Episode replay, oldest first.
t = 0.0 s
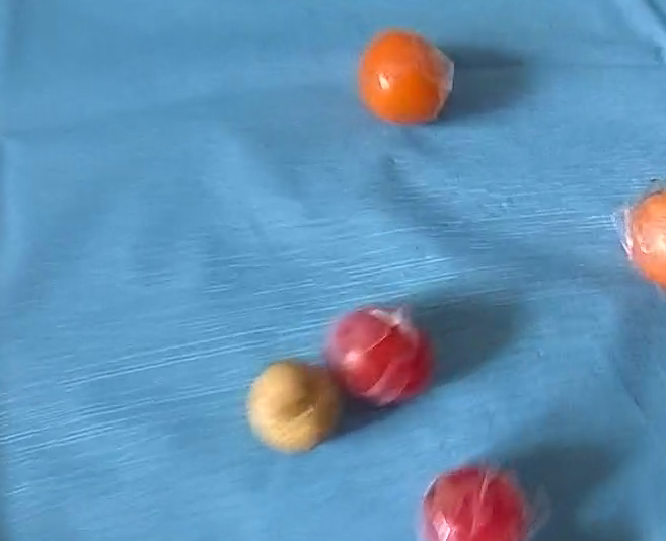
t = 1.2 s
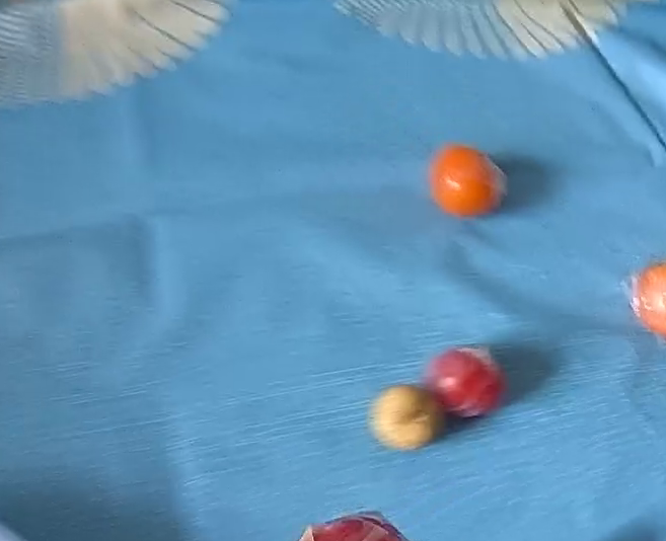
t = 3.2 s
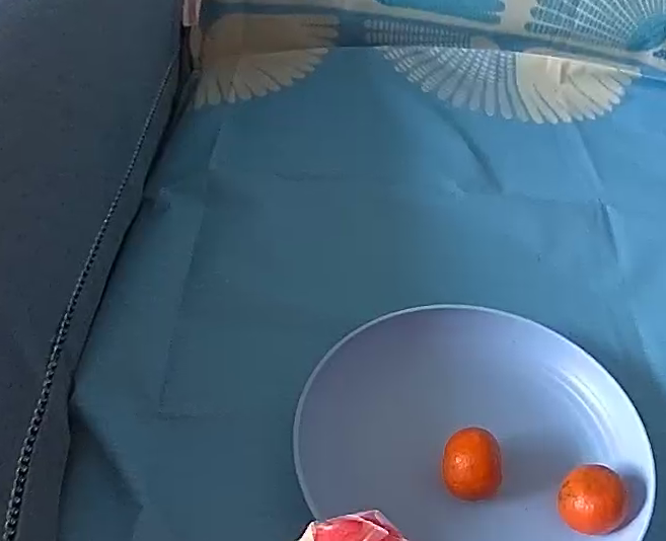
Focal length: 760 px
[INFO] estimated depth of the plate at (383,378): 42.7 cm
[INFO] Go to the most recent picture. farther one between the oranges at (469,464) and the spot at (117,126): the spot at (117,126)
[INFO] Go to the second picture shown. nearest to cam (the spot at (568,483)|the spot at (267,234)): the spot at (568,483)
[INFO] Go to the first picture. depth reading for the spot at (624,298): 26.0 cm
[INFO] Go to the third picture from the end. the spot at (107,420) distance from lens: 22.6 cm
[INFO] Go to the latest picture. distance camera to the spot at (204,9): 69.2 cm
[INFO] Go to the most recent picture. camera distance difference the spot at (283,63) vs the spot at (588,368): 27.0 cm
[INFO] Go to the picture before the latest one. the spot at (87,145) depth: 40.6 cm
